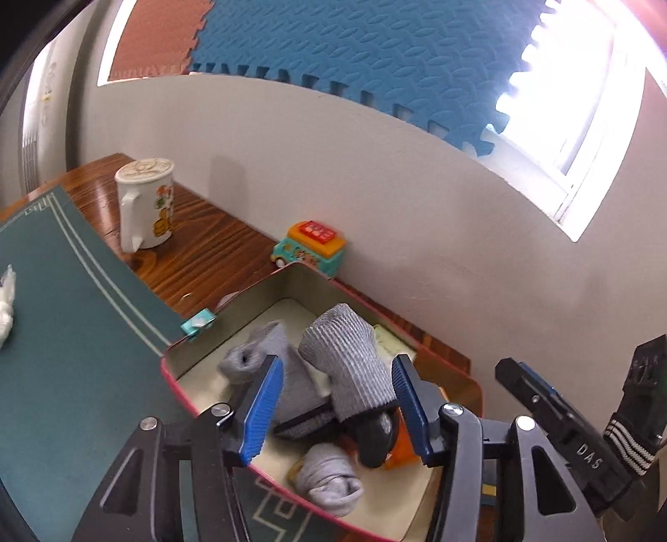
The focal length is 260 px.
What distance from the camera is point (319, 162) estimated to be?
28.5 cm

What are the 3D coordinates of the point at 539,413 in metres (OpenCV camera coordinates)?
(0.121, 0.073, 0.104)

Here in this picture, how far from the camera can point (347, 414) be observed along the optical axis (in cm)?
14.3

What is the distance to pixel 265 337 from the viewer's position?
0.171 metres

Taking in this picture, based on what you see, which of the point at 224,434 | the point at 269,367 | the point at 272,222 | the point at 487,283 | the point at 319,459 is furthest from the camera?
the point at 272,222

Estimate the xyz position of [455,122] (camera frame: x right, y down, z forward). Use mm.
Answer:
(134, -192, 222)

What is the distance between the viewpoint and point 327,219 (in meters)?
0.322

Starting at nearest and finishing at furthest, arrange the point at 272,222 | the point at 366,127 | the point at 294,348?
the point at 294,348
the point at 366,127
the point at 272,222

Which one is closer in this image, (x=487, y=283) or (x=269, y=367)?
(x=269, y=367)

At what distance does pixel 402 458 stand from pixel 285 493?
0.103 metres

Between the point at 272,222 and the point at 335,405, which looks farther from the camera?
the point at 272,222

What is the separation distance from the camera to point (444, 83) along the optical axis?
0.658 ft

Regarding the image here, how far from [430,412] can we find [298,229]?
27.0cm

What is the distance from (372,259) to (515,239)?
0.178 meters

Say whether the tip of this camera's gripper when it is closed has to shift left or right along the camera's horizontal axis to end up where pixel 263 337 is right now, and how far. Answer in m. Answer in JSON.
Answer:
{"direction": "left", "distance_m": 0.051}

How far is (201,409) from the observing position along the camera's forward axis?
0.173 meters

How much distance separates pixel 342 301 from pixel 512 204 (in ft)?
0.694

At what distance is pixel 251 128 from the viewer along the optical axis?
0.293 metres

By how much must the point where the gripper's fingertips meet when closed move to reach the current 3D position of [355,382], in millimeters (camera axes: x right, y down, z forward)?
(11, 19, 15)

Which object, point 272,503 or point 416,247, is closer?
point 272,503

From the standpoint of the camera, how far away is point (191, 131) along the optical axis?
33.4cm

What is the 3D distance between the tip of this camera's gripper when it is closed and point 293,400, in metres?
0.055

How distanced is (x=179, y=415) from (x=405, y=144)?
334mm

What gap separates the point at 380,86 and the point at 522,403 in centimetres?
34.2

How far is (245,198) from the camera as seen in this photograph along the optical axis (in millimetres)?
360

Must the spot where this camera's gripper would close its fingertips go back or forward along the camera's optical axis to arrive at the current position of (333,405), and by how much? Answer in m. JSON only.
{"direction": "forward", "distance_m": 0.024}

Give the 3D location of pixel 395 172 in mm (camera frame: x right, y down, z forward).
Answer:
(64, -130, 254)
